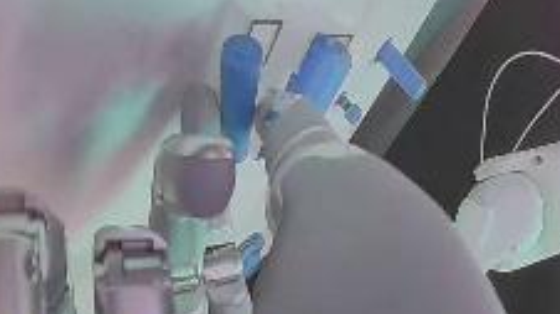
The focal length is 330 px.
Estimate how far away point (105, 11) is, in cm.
8.1
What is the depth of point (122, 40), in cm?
9.2
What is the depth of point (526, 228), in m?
0.295
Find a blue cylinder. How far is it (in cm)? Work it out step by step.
Pixel: (325, 65)
Edges: (303, 60), (342, 82)
Size in the image = √((342 - 303)² + (82 - 60)²) = 45 px
Real size ≈ 2.1 cm
Depth = focal length × real size / size in the image = 330 × 2.1 / 45 = 15.4 cm
